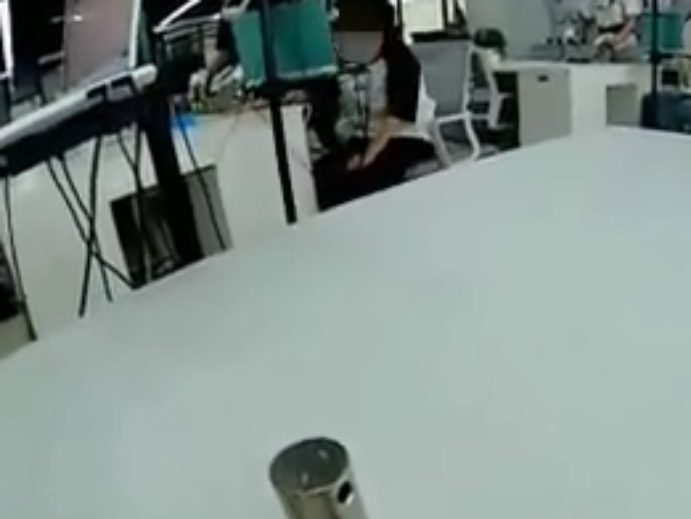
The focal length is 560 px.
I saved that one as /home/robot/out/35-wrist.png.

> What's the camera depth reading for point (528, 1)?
204.9 inches.
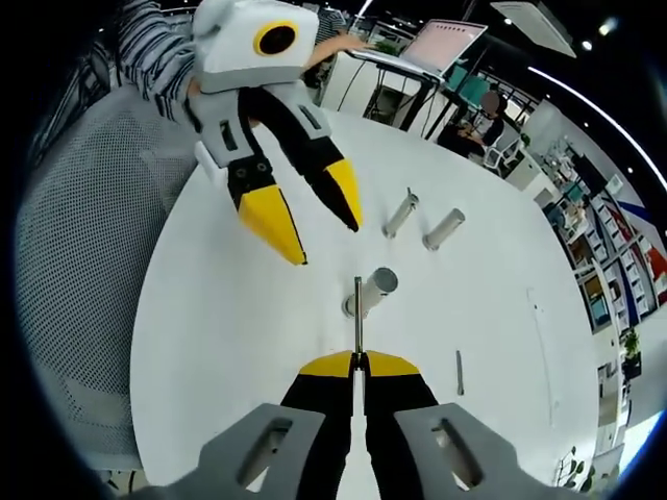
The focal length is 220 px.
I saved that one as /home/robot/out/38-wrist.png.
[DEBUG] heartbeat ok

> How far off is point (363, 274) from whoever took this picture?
8.9 inches.
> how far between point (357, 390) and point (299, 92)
9.6 inches.
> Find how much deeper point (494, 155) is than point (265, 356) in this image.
69.4 inches.
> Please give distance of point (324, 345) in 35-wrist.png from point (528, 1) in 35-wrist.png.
232.5 inches.
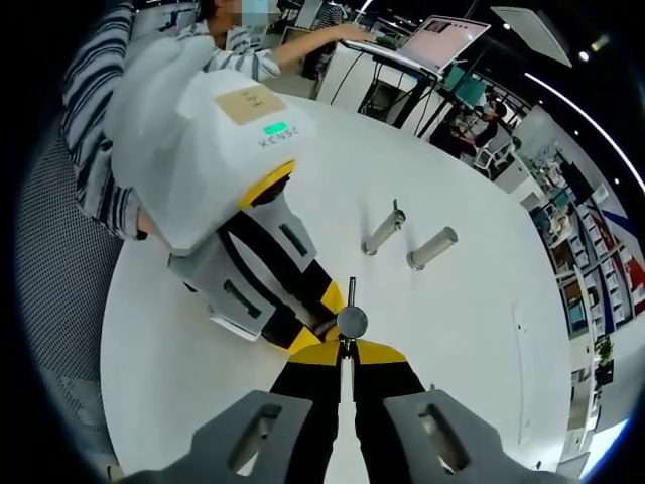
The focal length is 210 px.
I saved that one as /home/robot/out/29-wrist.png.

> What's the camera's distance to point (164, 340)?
4.7 inches.
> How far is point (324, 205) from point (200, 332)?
7.3 inches.
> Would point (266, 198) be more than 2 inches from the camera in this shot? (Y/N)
Y.
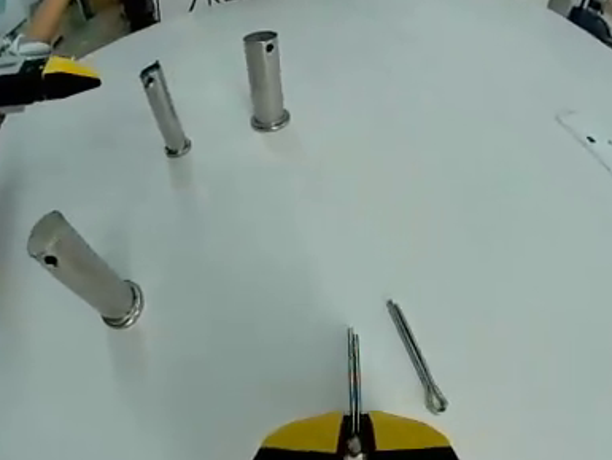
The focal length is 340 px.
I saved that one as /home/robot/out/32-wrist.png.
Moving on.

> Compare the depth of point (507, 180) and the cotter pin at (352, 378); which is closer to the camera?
The cotter pin at (352, 378).
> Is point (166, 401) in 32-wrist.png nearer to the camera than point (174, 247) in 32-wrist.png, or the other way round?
Point (166, 401) in 32-wrist.png.
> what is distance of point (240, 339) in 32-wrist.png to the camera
5.4 inches.
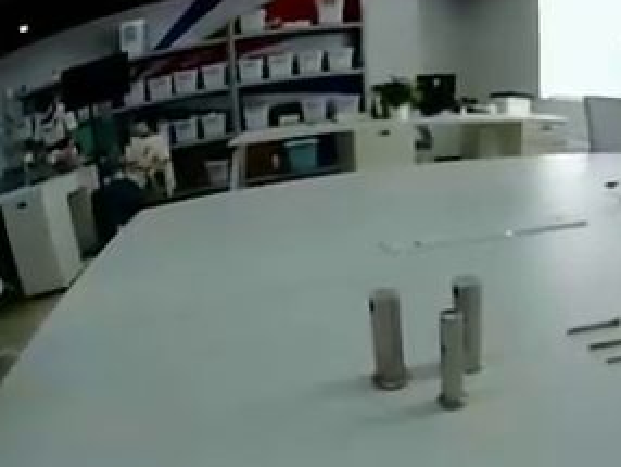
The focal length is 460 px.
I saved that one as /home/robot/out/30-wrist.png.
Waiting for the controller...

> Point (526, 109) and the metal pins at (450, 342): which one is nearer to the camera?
The metal pins at (450, 342).
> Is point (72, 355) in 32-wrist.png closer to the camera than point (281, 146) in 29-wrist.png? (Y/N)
N.
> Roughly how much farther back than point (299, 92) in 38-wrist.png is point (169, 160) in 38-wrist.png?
2.8 inches.
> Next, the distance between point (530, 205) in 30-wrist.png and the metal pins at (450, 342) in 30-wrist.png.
20.9 inches.
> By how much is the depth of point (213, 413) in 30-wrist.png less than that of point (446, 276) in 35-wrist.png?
3.2 inches.
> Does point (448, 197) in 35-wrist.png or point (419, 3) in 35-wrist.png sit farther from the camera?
Point (419, 3) in 35-wrist.png.
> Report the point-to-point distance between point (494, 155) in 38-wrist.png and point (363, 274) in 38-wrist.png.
104.1 inches.
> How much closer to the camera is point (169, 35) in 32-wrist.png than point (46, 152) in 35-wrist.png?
7.0 inches.
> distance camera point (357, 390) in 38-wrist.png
6.4 inches.
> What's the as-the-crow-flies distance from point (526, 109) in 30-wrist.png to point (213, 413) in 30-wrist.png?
161.6 inches.
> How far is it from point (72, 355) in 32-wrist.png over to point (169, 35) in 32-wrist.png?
15.8 inches.
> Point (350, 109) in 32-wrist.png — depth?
9.1 inches.
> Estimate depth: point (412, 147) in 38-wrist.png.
17.9 inches.
